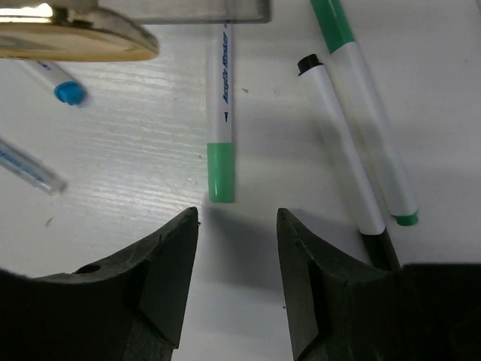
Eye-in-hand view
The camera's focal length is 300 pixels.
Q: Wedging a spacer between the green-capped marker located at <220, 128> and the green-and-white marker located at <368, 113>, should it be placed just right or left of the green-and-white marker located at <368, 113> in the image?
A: Left.
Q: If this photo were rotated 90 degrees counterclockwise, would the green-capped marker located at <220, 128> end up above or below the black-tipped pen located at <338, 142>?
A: Below.
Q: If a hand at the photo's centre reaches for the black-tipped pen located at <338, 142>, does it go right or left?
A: Right.
